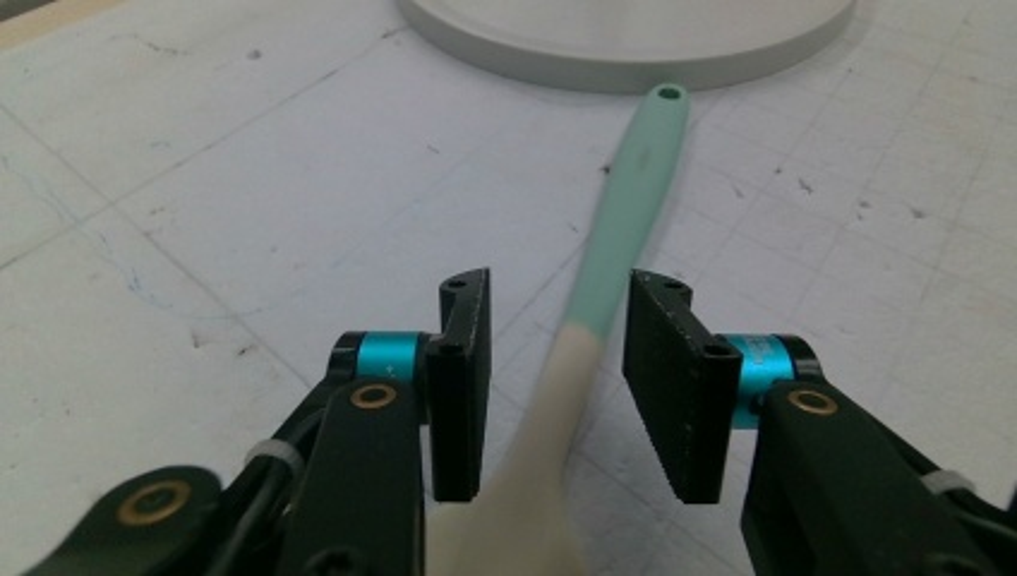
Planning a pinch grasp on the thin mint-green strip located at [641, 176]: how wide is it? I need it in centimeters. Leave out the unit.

1.5

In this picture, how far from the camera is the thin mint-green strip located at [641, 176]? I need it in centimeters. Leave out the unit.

15.1

